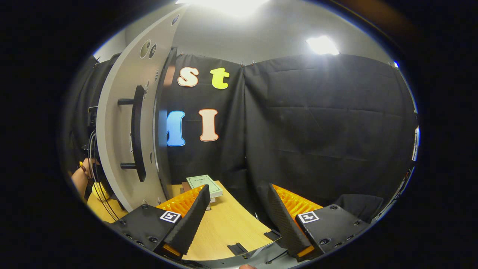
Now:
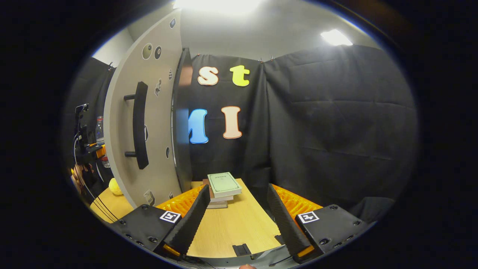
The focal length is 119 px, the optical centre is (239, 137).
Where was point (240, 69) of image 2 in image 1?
[221, 71]
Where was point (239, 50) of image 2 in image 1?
[221, 52]
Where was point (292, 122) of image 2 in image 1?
[268, 126]
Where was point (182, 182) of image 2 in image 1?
[165, 186]
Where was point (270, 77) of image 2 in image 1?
[249, 81]
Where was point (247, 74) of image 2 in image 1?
[227, 77]
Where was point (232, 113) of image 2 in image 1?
[209, 115]
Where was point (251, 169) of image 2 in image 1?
[228, 171]
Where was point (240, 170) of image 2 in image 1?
[217, 172]
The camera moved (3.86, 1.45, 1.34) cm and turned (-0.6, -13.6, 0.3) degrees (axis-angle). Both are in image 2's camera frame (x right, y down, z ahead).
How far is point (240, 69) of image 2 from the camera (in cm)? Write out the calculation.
Same point in image 1: (221, 71)
Lens distortion: too large to triangulate
Depth ≈ 92.7 cm
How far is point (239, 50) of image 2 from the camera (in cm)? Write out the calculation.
Same point in image 1: (221, 52)
Lens distortion: too large to triangulate
Depth ≈ 90.8 cm
